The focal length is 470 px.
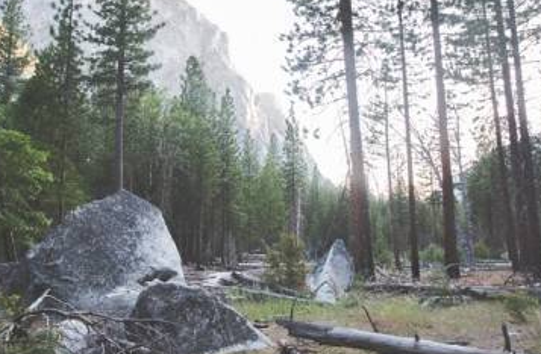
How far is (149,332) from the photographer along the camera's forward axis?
6.60m

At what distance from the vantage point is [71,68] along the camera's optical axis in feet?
85.8

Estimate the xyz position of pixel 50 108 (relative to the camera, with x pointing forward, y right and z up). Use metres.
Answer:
(24.76, -12.14, 3.80)

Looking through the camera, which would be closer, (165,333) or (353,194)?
(165,333)

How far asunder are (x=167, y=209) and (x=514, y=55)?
30.4 m

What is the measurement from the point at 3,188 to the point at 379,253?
23466 millimetres

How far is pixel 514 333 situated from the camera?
8450 mm

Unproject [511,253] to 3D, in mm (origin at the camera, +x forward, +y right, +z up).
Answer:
(22872, 11019, -3501)

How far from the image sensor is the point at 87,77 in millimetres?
25511

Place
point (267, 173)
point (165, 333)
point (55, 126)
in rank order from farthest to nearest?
1. point (267, 173)
2. point (55, 126)
3. point (165, 333)

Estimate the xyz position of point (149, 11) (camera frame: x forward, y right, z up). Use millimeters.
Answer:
(26912, -7241, 9826)

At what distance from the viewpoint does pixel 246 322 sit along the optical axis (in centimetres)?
763

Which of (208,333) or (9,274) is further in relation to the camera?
(9,274)

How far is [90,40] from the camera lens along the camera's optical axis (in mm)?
24937

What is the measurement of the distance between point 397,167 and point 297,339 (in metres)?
42.0

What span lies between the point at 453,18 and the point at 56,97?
20.0 m

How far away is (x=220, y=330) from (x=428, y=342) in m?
2.98

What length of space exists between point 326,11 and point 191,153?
27422mm

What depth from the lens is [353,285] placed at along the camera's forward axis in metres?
15.5

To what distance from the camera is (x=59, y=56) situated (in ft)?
85.6

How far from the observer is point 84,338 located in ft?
20.9

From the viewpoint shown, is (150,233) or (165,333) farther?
(150,233)

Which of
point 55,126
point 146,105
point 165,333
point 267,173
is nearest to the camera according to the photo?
point 165,333
